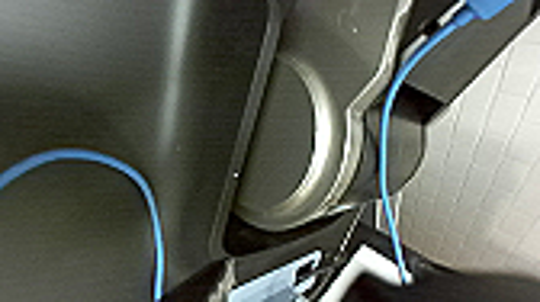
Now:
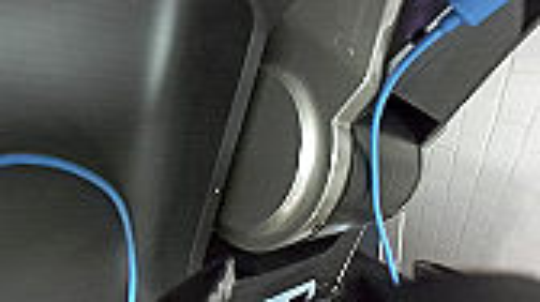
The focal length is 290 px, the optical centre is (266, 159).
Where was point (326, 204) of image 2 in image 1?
[338, 189]
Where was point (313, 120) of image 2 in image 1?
[327, 108]
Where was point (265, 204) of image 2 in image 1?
[281, 187]
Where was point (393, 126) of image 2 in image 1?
[401, 108]
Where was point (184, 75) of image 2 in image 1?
[201, 64]
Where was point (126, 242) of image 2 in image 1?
[153, 223]
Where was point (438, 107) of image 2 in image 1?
[444, 90]
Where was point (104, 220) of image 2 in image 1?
[132, 204]
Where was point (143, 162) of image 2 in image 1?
[164, 149]
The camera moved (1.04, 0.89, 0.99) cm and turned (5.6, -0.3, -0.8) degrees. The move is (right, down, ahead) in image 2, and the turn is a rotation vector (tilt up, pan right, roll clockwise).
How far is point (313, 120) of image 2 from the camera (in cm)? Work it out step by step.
Match in image 1: (327, 108)
Lens distortion: small
Corrected for the turn = (327, 108) rotated by (-5.6, 0.3, 0.8) degrees = (328, 138)
Parallax in y = 138 - 120 = 18 px
Pixels from centre = 138 - 159 = -21 px
Depth = (focal length * move down - pixels from centre * move ahead) / parallax = (290 * 0.89 - (-21) * 0.99) / 18 = (258.1 - (-20.79)) / 18 = 278.89 / 18 = 15.5 cm
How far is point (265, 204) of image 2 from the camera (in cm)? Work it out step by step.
Match in image 1: (281, 187)
Lens distortion: small
Corrected for the turn = (281, 187) rotated by (-5.6, 0.3, 0.8) degrees = (282, 216)
Parallax in x = 282 - 265 = 17 px
Pixels from centre = 282 - 266 = 16 px
Depth = (focal length * move right - pixels from centre * move ahead) / parallax = (290 * 1.04 - 16 * 0.99) / 17 = (301.6 - 15.84) / 17 = 285.76 / 17 = 16.8 cm
